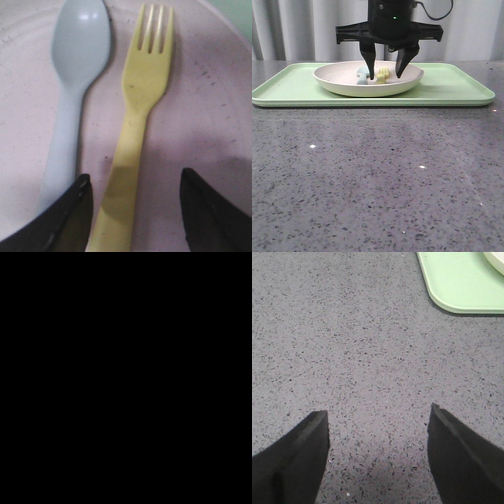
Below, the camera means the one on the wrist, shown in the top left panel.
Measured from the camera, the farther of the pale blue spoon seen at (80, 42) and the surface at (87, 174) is the pale blue spoon seen at (80, 42).
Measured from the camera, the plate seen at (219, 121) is 145 millimeters away.
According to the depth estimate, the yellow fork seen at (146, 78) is 139 millimeters from the camera.
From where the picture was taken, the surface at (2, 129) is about 145 millimeters away.
